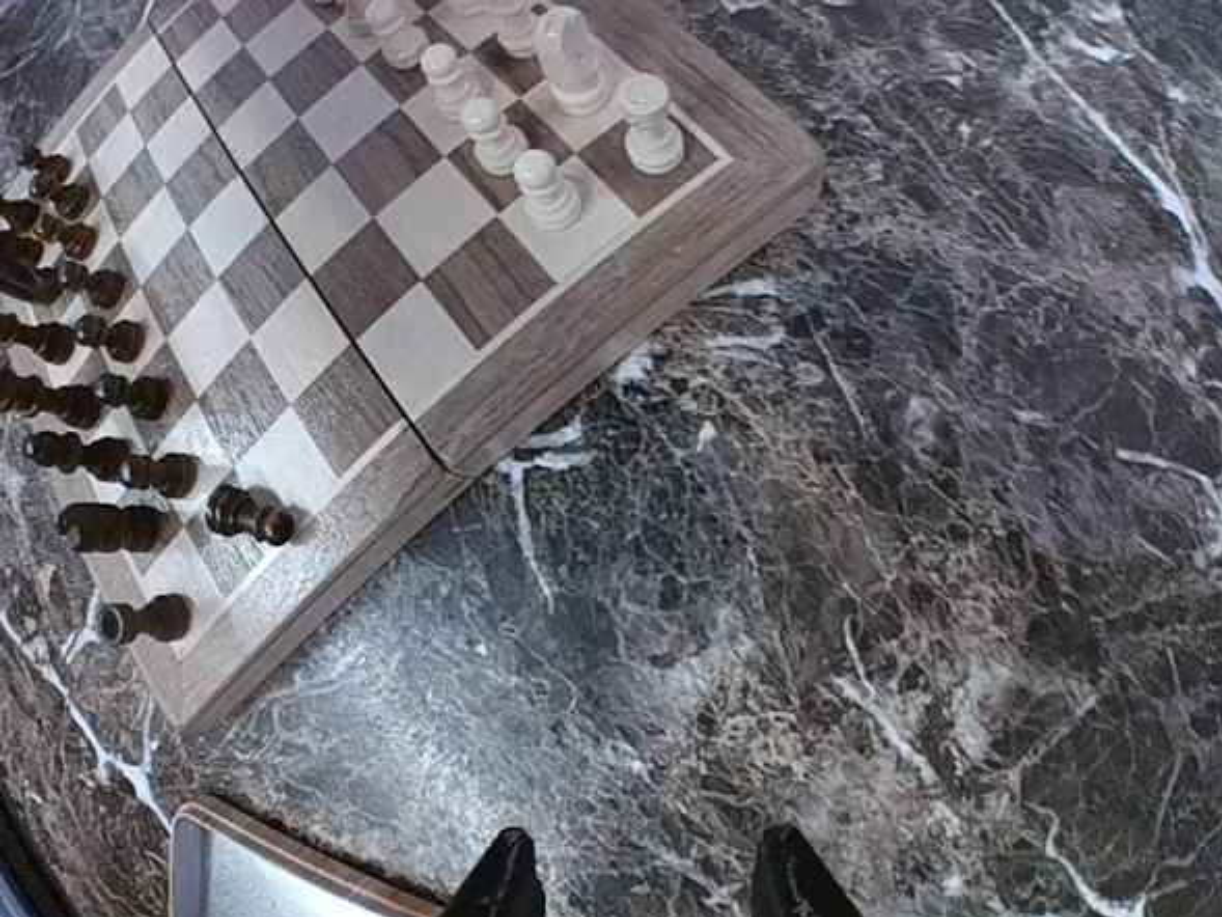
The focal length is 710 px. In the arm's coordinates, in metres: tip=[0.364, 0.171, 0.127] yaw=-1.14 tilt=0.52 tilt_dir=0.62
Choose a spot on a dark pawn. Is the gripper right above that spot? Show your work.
Dark pawn: pixel (233, 513)
Where the gripper would land: (688, 697)
Offset right in the picture ≈ -0.136 m
Offset up in the picture ≈ 0.055 m
Picture right, in the arm's axes = (cos(yaw), sin(yaw)) = (cos(-1.14), sin(-1.14)) = (0.418, -0.909)
Picture up, in the arm's axes = (-sin(yaw), cos(yaw)) = (0.909, 0.418)
Move = offset right × picture right + offset up × picture up = -0.136 × (0.418, -0.909) + 0.055 × (0.909, 0.418) = (-0.007, 0.147) m
Goal = tip + move = (0.364, 0.171) + (-0.007, 0.147) = (0.357, 0.318) m
Distance to move = √((-0.007)² + 0.147²) = 0.147 m
Lined up (within 0.02 m)? 0.147 ≥ 0.02, so no
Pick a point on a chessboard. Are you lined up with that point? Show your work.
Chessboard: pixel (362, 316)
Where the gripper would land: (688, 697)
Offset right in the picture ≈ -0.097 m
Offset up in the picture ≈ 0.115 m
Picture right, in the arm's axes = (cos(yaw), sin(yaw)) = (cos(-1.14), sin(-1.14)) = (0.418, -0.909)
Picture up, in the arm's axes = (-sin(yaw), cos(yaw)) = (0.909, 0.418)
Move = offset right × picture right + offset up × picture up = -0.097 × (0.418, -0.909) + 0.115 × (0.909, 0.418) = (0.064, 0.136) m
Goal = tip + move = (0.364, 0.171) + (0.064, 0.136) = (0.428, 0.307) m
Distance to move = √(0.064² + 0.136²) = 0.150 m
Lined up (within 0.02 m)? 0.150 ≥ 0.02, so no
